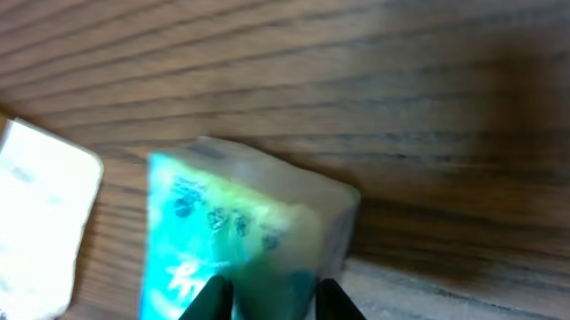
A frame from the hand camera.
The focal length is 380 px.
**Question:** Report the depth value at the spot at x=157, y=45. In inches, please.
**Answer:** I'd say 4.7 inches.

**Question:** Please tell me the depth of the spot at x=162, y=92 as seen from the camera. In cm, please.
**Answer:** Looks like 12.2 centimetres.

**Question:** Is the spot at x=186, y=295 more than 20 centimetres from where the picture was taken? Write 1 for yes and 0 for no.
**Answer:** 0

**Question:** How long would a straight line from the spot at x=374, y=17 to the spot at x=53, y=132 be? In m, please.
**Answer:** roughly 0.131 metres

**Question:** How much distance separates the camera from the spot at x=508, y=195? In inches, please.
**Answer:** Depth: 3.4 inches.

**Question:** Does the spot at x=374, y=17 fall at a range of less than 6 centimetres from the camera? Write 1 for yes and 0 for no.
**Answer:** 0

